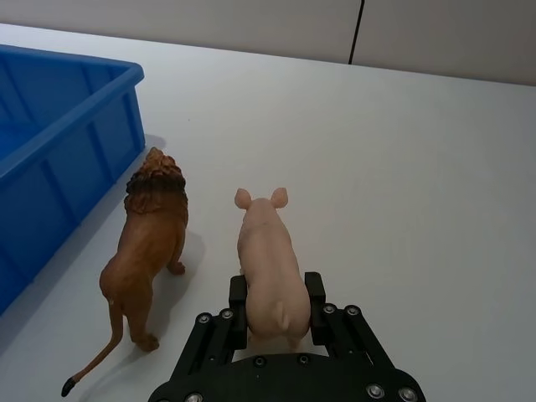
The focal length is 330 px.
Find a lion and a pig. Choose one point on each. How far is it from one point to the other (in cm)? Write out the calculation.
Lion: pixel (155, 243), depth ≈ 16.4 cm
Pig: pixel (266, 252), depth ≈ 16.4 cm
Offset in the image plane ≈ 5.5 cm
Depth offset = 16.4 - 16.4 = 0.0 cm
Total distance = √(offset in the image plane² + depth offset²) = √(5.5² + 0.0²) = 5.5 cm
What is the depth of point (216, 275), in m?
0.208
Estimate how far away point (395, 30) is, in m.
0.455
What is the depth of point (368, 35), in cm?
46.5
